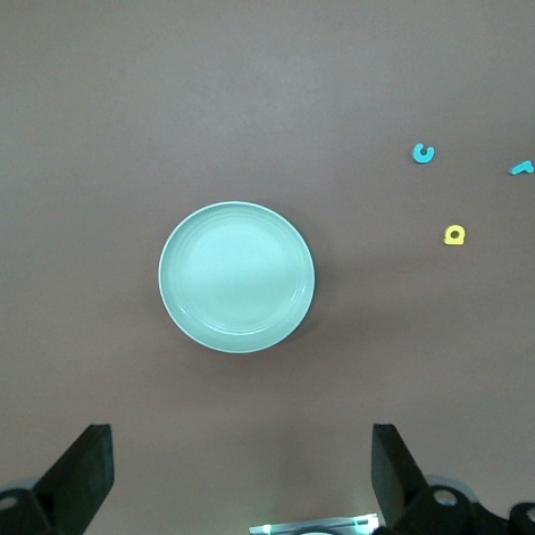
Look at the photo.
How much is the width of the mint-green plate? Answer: Somewhere near 20 centimeters.
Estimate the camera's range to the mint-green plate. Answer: 58 centimeters, roughly.
